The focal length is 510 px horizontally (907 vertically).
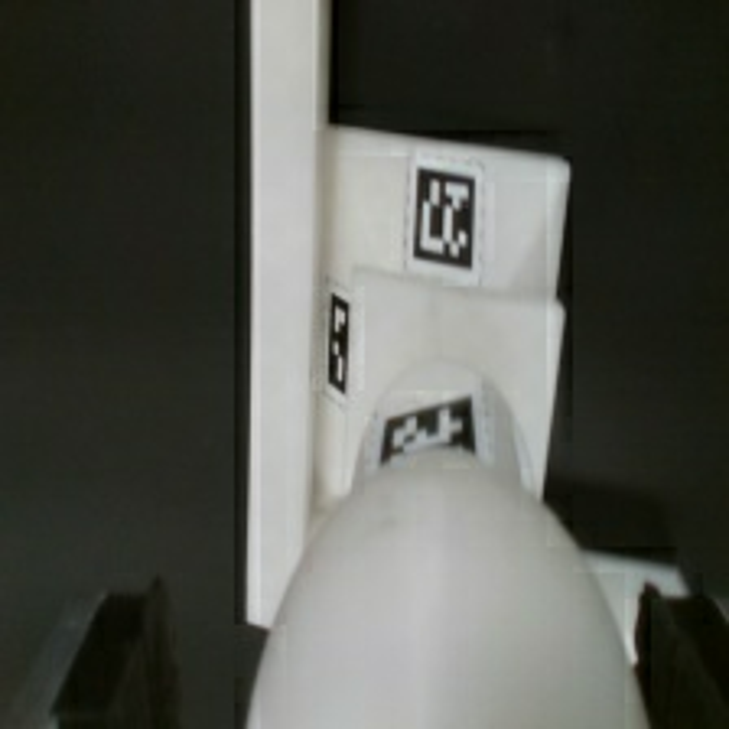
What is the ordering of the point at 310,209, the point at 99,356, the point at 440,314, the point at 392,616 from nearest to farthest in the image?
1. the point at 392,616
2. the point at 440,314
3. the point at 310,209
4. the point at 99,356

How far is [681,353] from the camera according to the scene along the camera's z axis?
197 millimetres

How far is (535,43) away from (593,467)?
0.315ft

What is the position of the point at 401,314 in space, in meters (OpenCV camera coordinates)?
(0.008, -0.007, 0.133)

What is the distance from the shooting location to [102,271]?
205 mm

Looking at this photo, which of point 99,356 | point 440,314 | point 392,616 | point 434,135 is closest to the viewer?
point 392,616

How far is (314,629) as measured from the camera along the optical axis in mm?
69

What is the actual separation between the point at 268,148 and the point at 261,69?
0.043 ft

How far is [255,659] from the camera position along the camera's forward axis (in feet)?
0.766

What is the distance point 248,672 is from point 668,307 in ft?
0.640

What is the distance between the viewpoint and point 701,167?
0.185m

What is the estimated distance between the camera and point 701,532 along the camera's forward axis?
0.688ft

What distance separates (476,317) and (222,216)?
0.110 metres

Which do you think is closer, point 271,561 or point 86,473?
point 271,561

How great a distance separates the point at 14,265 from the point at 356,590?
0.201m

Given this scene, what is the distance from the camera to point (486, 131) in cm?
18.7

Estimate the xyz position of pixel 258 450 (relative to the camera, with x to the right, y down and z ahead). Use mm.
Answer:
(-39, 18, 181)

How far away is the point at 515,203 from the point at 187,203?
4.81 inches

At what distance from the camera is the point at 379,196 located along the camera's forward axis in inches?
7.02

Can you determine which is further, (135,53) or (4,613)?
(4,613)

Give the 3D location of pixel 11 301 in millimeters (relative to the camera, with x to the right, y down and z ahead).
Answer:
(-146, -13, 209)

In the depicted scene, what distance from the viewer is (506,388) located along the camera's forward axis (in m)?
0.135
